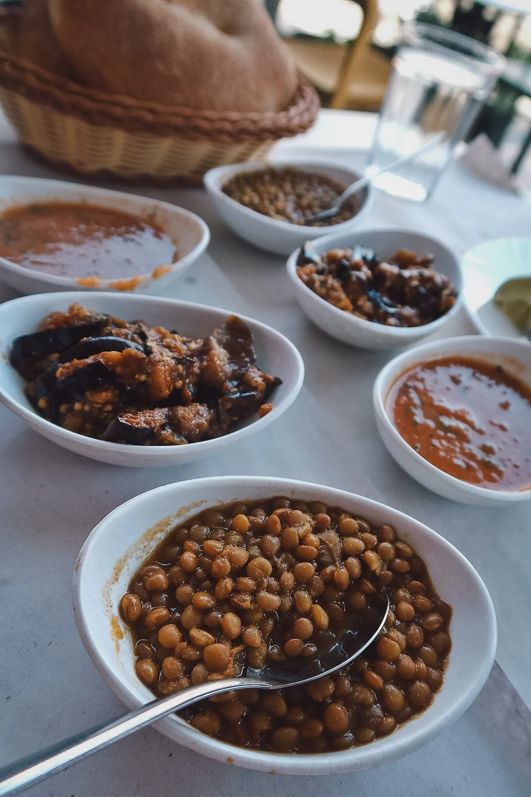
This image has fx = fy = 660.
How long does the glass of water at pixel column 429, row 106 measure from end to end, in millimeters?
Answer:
About 128 mm.
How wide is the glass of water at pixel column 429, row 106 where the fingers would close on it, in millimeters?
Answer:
About 67 mm.
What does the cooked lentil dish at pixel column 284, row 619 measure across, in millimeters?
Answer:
About 86 mm.
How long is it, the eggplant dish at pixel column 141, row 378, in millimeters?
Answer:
About 107 mm.
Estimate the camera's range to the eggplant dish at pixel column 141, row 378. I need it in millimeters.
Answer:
About 266 mm.
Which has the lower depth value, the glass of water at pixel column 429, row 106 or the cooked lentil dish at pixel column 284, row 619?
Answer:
The cooked lentil dish.
